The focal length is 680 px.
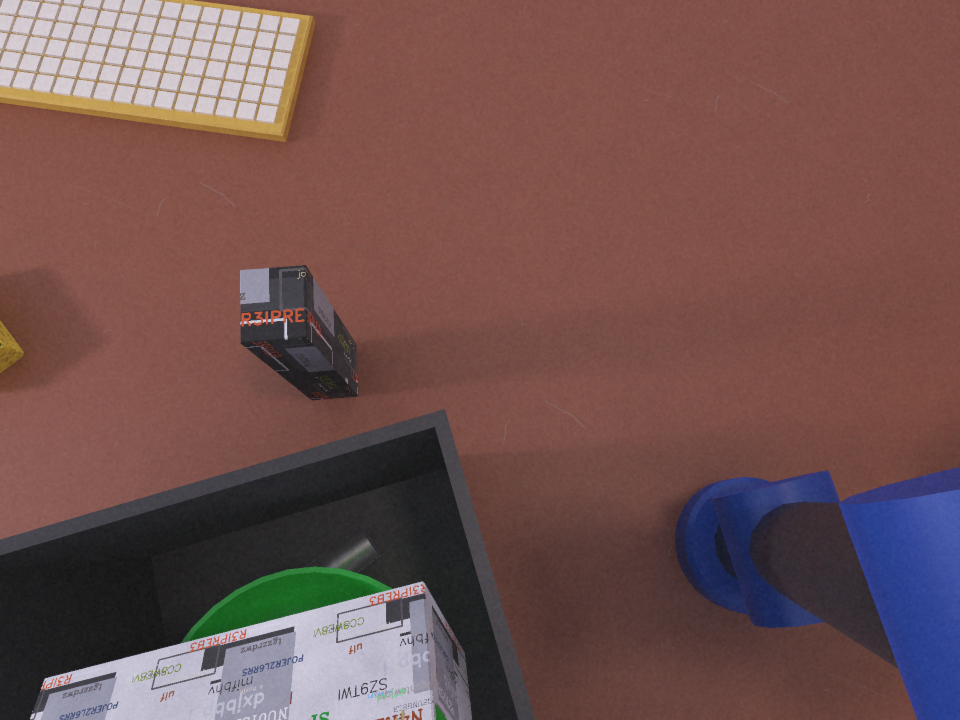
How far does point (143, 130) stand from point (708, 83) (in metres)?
0.532

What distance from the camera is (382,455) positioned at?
0.385m

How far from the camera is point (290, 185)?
2.031ft

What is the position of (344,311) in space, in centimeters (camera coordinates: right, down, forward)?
(-11.7, -4.2, 59.0)

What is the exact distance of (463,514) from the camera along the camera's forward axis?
334 millimetres

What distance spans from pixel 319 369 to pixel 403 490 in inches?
5.32

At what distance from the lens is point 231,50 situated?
2.091 ft

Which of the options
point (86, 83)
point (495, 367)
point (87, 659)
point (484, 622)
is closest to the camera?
point (87, 659)

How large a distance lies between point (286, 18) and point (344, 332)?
1.088 feet

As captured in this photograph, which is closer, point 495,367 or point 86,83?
point 495,367

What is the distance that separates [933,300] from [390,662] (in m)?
0.561

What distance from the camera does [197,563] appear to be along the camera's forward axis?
53.5cm

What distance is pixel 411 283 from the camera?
597mm

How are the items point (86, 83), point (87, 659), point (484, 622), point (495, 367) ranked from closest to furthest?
1. point (87, 659)
2. point (484, 622)
3. point (495, 367)
4. point (86, 83)

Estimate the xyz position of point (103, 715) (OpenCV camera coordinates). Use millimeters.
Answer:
(-168, 158, 304)

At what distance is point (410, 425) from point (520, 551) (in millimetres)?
240

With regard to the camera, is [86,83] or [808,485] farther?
[86,83]

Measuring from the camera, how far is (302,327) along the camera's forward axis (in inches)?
15.70

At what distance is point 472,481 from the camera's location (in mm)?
555

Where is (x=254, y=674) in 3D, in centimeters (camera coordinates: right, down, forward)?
(-9.9, 13.8, 30.0)

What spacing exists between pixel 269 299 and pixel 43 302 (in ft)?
1.036

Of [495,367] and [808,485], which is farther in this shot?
[495,367]

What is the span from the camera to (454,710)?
0.995 feet
